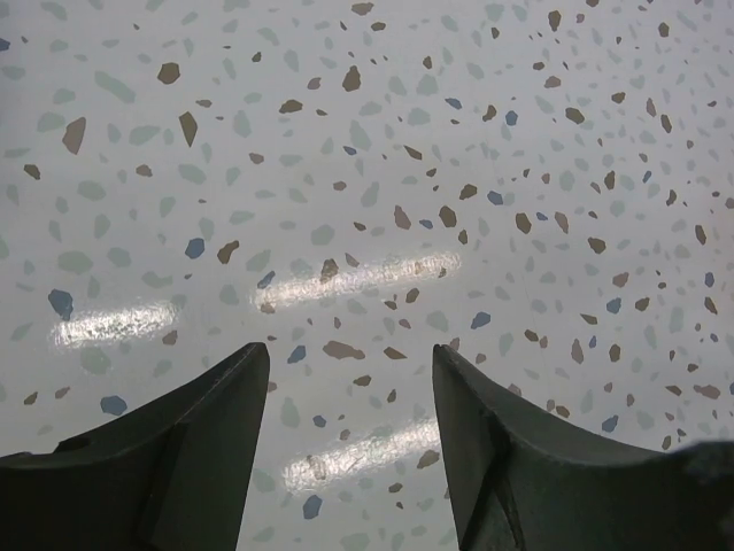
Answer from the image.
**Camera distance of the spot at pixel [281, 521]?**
11.6 inches

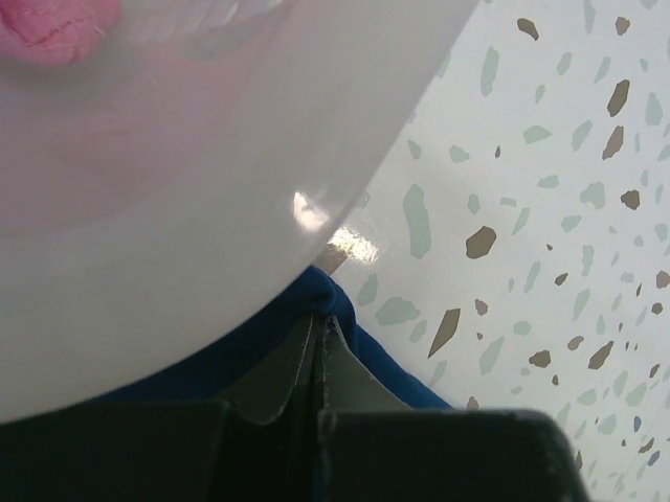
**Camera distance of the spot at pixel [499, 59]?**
6.8 inches

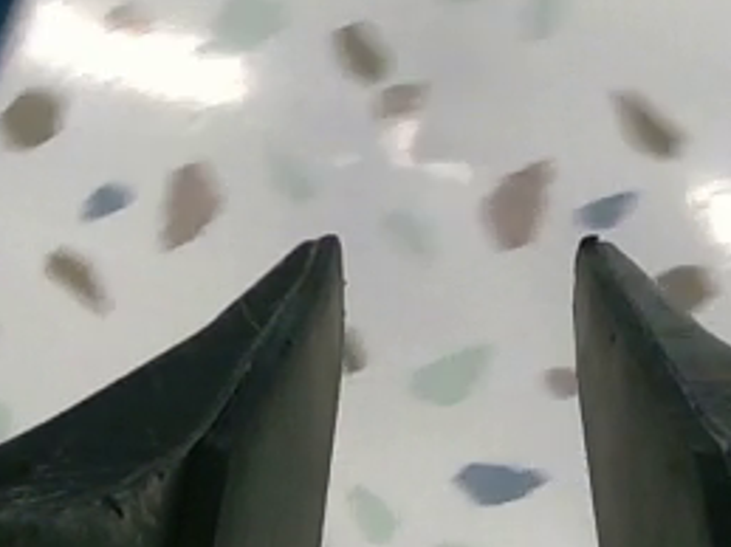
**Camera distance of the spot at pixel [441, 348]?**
9.8 inches

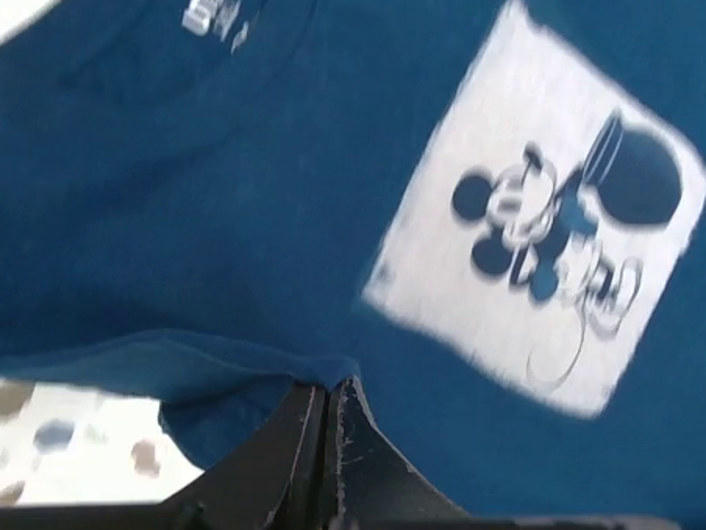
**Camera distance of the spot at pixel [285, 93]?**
11.2 inches

